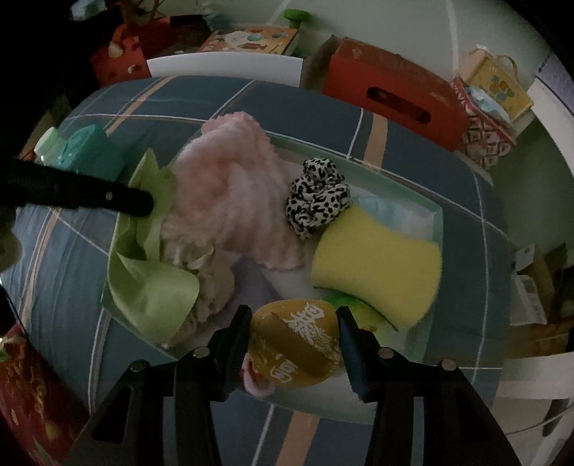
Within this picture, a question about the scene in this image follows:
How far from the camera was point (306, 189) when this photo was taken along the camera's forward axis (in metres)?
0.195

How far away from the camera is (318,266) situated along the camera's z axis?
6.40 inches

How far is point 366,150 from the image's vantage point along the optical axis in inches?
10.35

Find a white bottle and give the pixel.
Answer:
(48, 142)

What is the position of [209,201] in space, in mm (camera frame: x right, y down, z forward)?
(-66, -42, 170)

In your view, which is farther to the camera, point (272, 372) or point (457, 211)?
point (457, 211)

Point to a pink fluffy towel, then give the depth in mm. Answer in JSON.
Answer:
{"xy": [230, 186], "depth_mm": 170}

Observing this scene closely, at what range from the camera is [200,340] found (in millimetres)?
172

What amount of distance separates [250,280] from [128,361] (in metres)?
0.160

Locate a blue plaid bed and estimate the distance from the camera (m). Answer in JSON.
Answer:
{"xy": [466, 201], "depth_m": 0.256}

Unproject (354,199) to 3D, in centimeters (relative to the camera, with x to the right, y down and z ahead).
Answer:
(6.2, -5.2, 20.4)

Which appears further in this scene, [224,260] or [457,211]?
[457,211]

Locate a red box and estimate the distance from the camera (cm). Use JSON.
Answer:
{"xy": [391, 97], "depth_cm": 33.7}

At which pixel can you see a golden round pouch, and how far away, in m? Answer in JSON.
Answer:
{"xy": [296, 344], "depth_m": 0.105}

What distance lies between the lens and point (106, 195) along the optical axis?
0.101 metres

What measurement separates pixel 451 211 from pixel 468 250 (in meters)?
0.058

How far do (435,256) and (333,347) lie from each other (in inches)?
4.39

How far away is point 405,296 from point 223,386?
129 mm

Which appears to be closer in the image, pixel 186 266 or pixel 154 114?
pixel 186 266

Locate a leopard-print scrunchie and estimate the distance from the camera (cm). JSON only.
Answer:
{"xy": [318, 197], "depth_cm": 16.9}

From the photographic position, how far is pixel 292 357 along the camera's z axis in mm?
105

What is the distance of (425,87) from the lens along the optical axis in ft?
1.016

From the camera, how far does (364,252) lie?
0.157m
